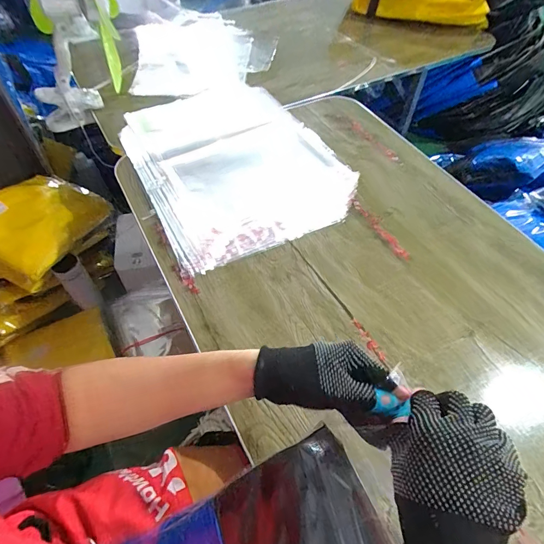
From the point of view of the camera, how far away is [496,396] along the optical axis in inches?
18.56

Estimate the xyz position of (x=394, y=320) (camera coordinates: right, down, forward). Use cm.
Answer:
(18.1, 7.2, 53.7)

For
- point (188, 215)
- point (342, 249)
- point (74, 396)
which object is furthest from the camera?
point (188, 215)

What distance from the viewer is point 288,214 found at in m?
0.645

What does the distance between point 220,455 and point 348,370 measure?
26.9 centimetres

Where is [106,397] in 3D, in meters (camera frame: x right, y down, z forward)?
(-0.155, 0.117, 0.339)

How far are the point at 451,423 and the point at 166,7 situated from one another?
4.514ft

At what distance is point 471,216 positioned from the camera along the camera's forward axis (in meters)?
0.676

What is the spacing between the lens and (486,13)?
1.144m

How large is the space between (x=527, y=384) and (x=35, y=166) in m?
1.130

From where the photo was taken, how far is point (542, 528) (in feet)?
1.269

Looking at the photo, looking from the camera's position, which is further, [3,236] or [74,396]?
[3,236]

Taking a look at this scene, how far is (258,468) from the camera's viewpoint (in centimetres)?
34.2

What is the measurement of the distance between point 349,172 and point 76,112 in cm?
60.0

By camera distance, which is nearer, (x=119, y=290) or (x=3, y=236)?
(x=3, y=236)

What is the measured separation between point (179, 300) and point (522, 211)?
2.540 ft

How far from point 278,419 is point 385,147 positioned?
618 millimetres

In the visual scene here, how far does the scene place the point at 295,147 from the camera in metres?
0.734

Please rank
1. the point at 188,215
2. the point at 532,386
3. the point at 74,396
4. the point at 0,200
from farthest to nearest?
the point at 0,200
the point at 188,215
the point at 532,386
the point at 74,396

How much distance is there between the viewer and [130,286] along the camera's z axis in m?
0.994

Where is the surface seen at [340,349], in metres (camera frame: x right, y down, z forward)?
(0.061, 0.070, 0.324)

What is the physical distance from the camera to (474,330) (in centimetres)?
53.2

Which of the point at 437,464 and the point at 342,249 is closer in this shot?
the point at 437,464
